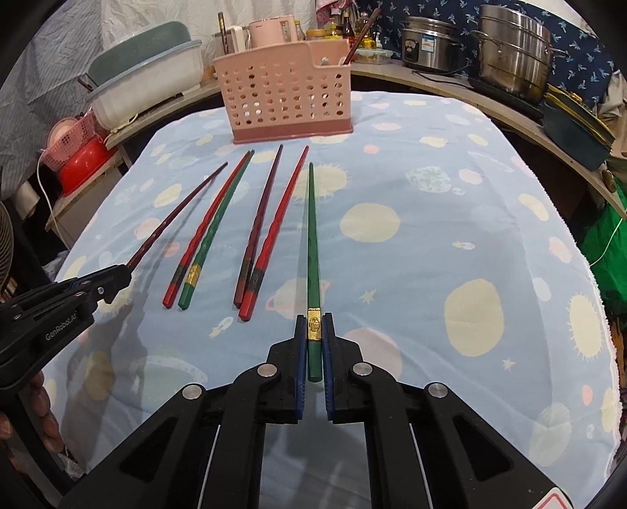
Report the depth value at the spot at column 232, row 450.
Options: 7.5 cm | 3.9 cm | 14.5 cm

3.9 cm

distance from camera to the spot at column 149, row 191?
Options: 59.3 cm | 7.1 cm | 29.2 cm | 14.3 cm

29.2 cm

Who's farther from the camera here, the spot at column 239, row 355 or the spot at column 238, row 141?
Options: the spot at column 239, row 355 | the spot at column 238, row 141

the spot at column 238, row 141

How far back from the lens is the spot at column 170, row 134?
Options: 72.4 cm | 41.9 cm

41.9 cm

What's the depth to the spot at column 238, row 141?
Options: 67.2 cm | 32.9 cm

32.9 cm

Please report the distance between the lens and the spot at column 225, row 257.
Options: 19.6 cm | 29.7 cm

19.6 cm

